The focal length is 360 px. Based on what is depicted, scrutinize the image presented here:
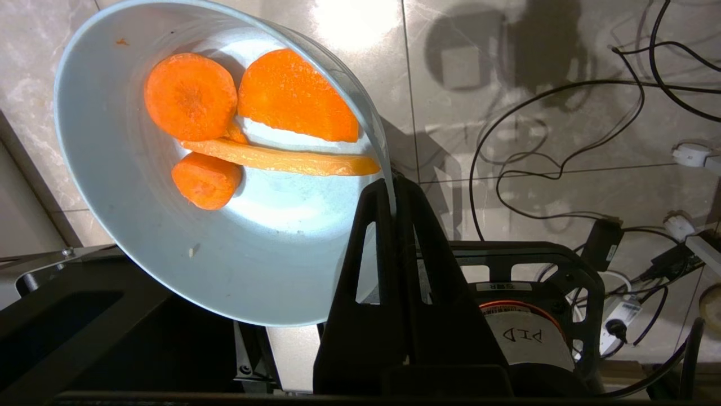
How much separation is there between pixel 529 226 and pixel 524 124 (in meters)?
0.244

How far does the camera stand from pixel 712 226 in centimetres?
76.4

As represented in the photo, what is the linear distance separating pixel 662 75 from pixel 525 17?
27.7cm

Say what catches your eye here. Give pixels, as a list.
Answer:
- light-blue dish (185, 242)

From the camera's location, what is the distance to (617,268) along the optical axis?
0.857 meters

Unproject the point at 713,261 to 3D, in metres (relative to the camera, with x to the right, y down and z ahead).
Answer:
(0.680, 0.115, 0.683)

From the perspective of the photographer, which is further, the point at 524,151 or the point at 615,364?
the point at 615,364

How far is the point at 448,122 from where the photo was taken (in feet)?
2.455

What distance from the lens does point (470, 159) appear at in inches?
30.64

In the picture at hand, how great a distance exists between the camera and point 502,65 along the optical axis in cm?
68.5

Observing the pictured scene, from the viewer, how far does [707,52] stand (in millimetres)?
626

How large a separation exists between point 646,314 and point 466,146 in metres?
0.648

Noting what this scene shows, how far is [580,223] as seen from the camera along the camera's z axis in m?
0.817

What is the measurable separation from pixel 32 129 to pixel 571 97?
1.227 m

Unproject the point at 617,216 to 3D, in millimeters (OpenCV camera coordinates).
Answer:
(575, 32, 796)

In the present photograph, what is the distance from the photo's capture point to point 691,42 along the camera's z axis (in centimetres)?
62.3
